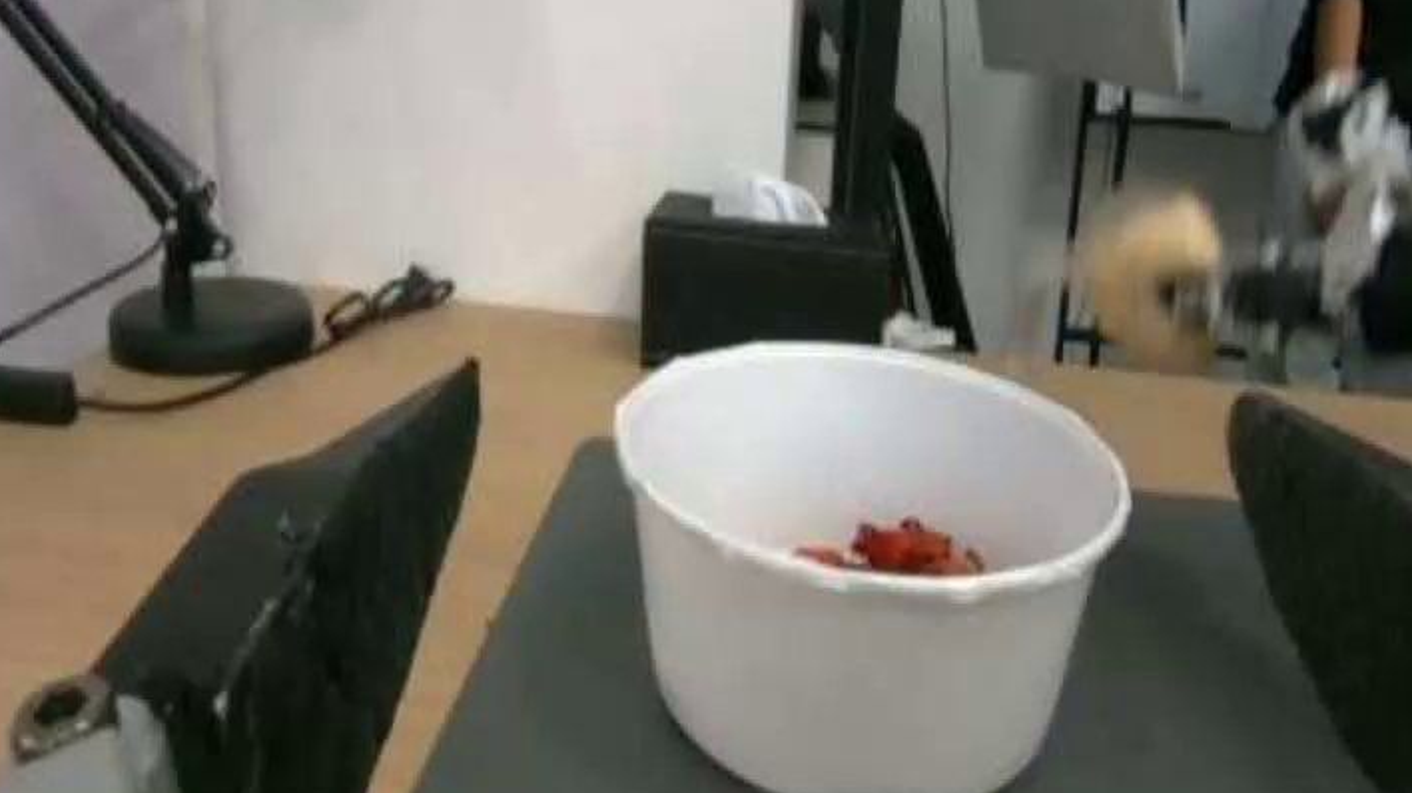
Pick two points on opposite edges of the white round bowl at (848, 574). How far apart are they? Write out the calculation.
Physical span: about 17.9 cm
Opposite edges: (637, 504), (1070, 648)
Span in the image = sqrt((1070 - 637)^2 + (648 - 504)^2) = 456 px
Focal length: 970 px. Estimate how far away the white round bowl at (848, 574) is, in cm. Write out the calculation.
Depth = focal length * physical span / span in the image = 970 * 17.9 / 456 = 38.1 cm
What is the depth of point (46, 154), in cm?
87.9
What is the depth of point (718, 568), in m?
0.360
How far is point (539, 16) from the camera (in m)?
0.860
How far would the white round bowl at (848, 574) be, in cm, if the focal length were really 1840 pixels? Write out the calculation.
Depth = focal length * physical span / span in the image = 1840 * 17.9 / 456 = 72.2 cm
